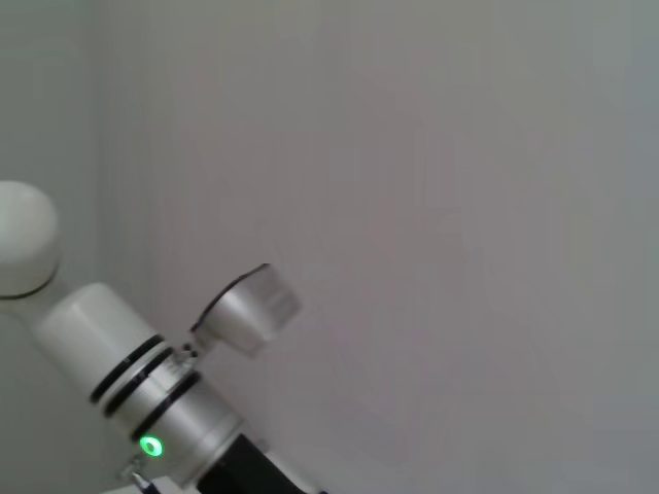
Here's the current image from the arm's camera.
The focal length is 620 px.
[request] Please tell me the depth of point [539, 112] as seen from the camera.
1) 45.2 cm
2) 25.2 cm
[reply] 1
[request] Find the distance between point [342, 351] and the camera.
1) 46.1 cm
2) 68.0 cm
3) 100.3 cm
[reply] 2
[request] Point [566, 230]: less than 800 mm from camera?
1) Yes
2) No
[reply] 1
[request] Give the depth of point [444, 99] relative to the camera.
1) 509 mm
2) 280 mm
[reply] 1
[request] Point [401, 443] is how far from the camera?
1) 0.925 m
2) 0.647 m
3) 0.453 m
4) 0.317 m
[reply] 2
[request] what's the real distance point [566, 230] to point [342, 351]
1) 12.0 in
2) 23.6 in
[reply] 1
